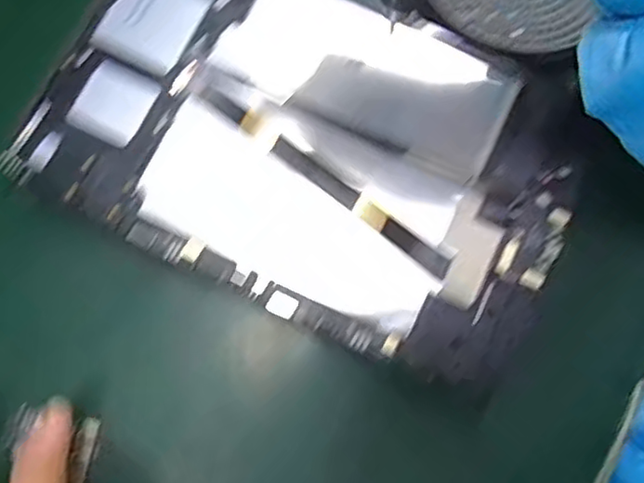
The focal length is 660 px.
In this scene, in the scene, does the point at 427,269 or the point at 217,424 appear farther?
the point at 217,424

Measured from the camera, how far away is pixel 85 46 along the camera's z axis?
1.012ft

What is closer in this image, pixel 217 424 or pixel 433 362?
pixel 433 362

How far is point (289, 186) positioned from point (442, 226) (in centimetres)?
7.2

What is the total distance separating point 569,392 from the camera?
0.32 meters

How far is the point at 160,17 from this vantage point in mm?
310

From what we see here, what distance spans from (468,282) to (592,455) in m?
0.10

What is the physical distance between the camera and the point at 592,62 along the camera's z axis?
0.24m

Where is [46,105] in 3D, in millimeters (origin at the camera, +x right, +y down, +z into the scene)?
(-127, -63, 303)

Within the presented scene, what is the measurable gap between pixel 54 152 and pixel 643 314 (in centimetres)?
28.7

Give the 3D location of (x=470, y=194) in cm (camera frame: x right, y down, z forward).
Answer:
(6.8, -2.2, 30.0)

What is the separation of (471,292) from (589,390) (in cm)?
8.1

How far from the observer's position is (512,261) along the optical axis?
11.58 inches

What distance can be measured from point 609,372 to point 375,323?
120 millimetres

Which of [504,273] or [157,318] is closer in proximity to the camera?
[504,273]

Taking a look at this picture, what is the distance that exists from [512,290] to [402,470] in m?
0.10

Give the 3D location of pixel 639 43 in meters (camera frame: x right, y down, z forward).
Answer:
(0.112, -0.070, 0.226)

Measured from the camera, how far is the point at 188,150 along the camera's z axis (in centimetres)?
30.4

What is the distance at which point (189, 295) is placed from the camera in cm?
33.3

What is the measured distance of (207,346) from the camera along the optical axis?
33.2cm

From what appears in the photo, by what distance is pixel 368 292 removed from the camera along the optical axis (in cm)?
29.3
